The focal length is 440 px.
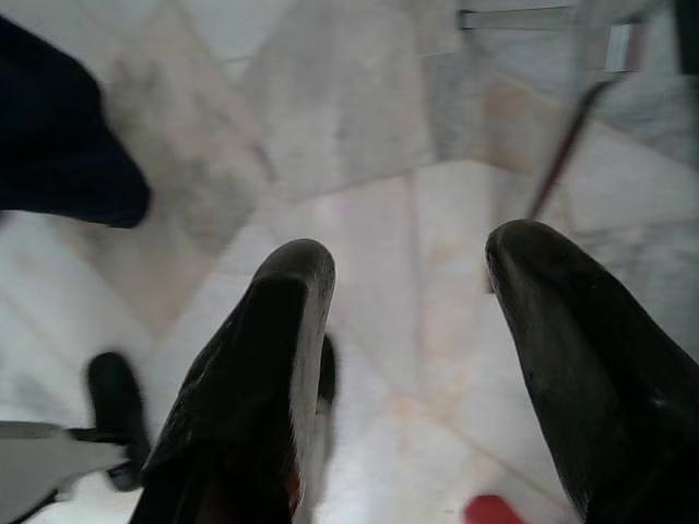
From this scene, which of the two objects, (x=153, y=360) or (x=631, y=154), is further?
(x=631, y=154)

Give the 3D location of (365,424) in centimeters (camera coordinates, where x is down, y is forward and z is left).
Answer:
(24.2, 62.2, -2.1)

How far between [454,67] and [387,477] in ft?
1.977

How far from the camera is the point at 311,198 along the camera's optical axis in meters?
0.637

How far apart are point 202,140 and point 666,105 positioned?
30.34 inches

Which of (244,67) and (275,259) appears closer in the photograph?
(275,259)

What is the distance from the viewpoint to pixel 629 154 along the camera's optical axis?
0.726m

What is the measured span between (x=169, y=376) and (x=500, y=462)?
0.485 m

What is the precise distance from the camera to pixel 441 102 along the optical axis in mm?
651

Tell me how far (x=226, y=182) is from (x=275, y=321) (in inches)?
23.70

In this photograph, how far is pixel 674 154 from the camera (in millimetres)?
753

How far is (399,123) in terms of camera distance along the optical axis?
64.7 cm

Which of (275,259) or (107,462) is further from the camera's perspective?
(107,462)

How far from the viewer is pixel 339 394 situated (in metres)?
0.623

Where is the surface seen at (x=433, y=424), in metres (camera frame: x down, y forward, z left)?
(0.244, 0.625, -0.117)

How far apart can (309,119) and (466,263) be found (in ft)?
1.013

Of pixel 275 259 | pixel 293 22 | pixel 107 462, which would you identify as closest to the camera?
pixel 275 259

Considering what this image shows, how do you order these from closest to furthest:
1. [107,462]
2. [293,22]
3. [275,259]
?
[275,259] < [107,462] < [293,22]

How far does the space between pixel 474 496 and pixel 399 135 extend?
1.733 feet

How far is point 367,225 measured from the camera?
63.7 cm

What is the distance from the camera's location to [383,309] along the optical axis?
0.630 meters

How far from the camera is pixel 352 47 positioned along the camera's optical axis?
650 mm

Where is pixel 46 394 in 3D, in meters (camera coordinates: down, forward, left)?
(0.198, 0.610, 0.423)
